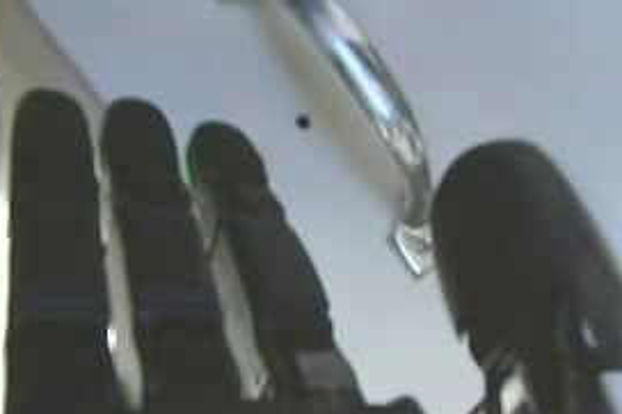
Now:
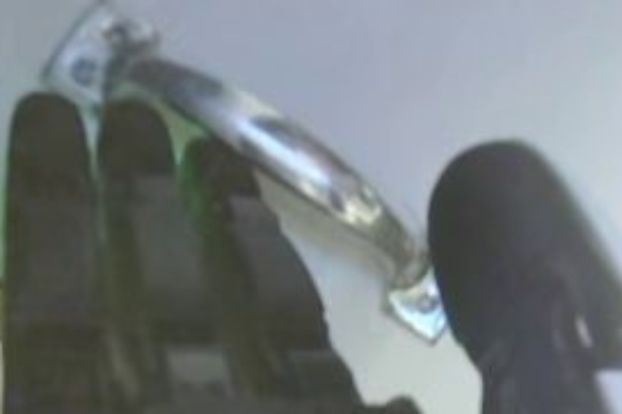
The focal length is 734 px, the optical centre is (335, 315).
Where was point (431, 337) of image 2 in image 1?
[418, 272]
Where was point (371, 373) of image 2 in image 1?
[364, 285]
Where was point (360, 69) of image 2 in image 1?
[421, 50]
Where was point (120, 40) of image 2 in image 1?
out of view
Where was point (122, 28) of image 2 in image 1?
out of view
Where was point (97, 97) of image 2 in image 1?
out of view
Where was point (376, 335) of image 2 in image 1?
[376, 255]
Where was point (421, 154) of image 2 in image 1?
[447, 131]
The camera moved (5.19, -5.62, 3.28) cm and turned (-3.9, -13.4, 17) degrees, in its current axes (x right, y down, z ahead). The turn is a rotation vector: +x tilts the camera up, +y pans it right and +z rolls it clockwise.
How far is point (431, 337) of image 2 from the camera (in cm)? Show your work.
In image 1: (418, 272)
Lens distortion: small
With the camera's turn undone = (418, 272) rotated by (3.9, 13.4, -17) degrees = (573, 168)
Shift in y = 168 − 337 = -169 px
Pixels from centre = 168 − 315 = -147 px
Depth = (focal length × move down − pixels from centre × move ahead) ÷ shift = (734 × (-5.62) − (-147) × 3.28) ÷ (-169) = (-4125.08 − (-482.16)) ÷ (-169) = -3642.92 ÷ (-169) = 21.6 cm
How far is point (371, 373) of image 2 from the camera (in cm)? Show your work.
In image 1: (364, 285)
Lens distortion: small
With the camera's turn undone = (364, 285) rotated by (3.9, 13.4, -17) degrees = (521, 200)
Shift in y = 200 − 373 = -173 px
Pixels from centre = 200 − 315 = -115 px
Depth = (focal length × move down − pixels from centre × move ahead) ÷ shift = (734 × (-5.62) − (-115) × 3.28) ÷ (-173) = (-4125.08 − (-377.2)) ÷ (-173) = -3747.88 ÷ (-173) = 21.7 cm
